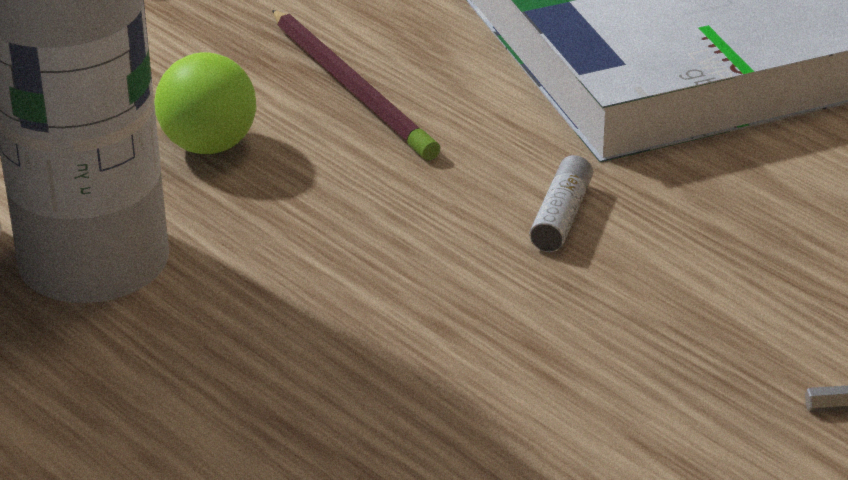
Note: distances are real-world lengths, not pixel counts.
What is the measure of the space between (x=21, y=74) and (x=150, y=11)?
24.4cm

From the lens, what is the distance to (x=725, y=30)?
92.3 centimetres

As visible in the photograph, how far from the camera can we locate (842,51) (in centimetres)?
90.8

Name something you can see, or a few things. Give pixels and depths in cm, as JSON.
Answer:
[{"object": "pencil", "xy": [359, 87], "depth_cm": 92.7}, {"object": "ball", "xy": [205, 103], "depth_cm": 87.1}]

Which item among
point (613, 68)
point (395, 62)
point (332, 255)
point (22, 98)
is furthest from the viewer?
point (395, 62)

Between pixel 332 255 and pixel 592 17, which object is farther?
pixel 592 17

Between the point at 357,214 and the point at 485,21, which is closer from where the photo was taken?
the point at 357,214

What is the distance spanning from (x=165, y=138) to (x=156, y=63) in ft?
0.205

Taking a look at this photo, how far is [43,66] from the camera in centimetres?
75.5

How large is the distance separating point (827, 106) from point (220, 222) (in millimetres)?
272

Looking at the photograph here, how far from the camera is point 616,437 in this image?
752mm

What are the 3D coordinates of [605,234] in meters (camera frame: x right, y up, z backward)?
(0.073, 0.002, -0.851)

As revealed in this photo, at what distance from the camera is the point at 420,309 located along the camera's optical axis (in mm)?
813

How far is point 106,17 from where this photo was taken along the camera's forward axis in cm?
75.1

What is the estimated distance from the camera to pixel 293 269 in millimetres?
834

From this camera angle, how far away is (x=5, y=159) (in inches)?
31.29

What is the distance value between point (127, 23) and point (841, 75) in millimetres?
328

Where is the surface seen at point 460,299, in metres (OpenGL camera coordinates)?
(0.014, -0.023, -0.818)
